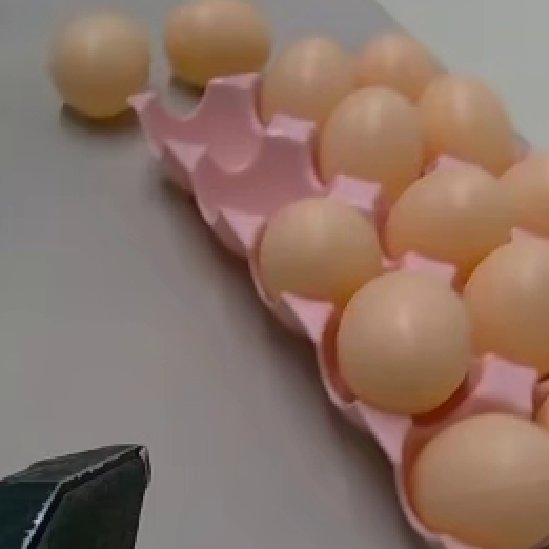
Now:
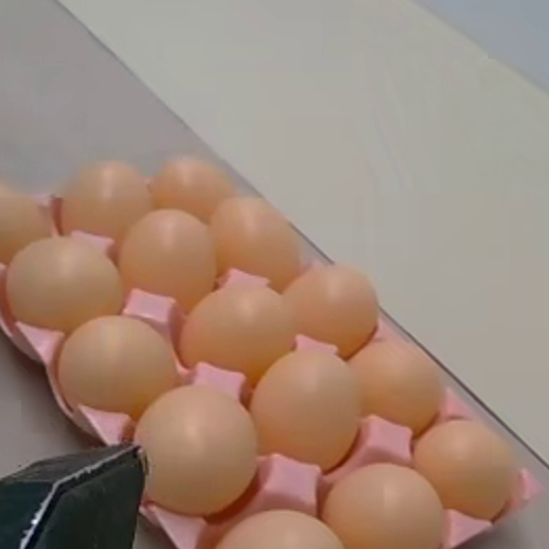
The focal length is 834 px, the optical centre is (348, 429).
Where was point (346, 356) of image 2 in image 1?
out of view
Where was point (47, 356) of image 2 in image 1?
[248, 241]
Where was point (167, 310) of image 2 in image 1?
[372, 196]
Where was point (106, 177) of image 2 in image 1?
[308, 56]
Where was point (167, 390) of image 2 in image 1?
[375, 277]
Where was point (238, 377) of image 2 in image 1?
[449, 269]
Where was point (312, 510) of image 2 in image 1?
[529, 416]
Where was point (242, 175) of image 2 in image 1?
[447, 59]
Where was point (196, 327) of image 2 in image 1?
[403, 214]
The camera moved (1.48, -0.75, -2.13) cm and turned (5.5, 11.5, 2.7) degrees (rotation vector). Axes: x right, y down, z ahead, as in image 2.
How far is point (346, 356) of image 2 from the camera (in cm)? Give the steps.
In image 1: out of view, so can't triangulate
Estimated depth ≈ 33.9 cm
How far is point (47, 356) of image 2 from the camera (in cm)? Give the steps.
In image 1: (248, 241)
Lens distortion: small
With the camera's turn undone = (248, 241) rotated by (-5.5, -11.5, -2.7) degrees = (67, 326)
Disparity in y = 326 − 356 = -30 px
Pixels from centre = 326 − 429 = -103 px
Depth = (focal length × move down − pixels from centre × move ahead) ÷ disparity = (834 × (-0.75) − (-103) × (-2.13)) ÷ (-30) = (-625.5 − 219.39) ÷ (-30) = -844.89 ÷ (-30) = 28.2 cm
